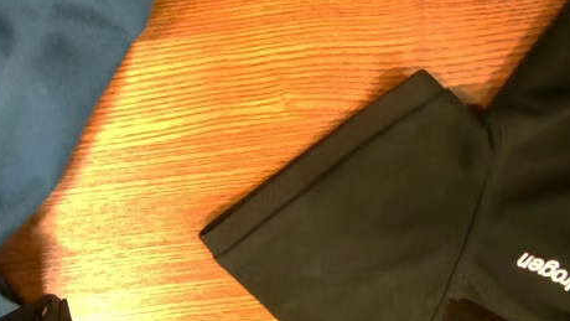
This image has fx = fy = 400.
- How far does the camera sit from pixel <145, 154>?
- The camera is 212 millimeters from pixel <145, 154>.
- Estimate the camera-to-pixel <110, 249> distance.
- Somewhere near 219 millimeters.
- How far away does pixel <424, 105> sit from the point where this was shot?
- Roughly 217 millimeters from the viewpoint.
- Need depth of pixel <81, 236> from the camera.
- The camera is 216 millimeters from pixel <81, 236>.
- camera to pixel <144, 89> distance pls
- That's 205 millimeters.
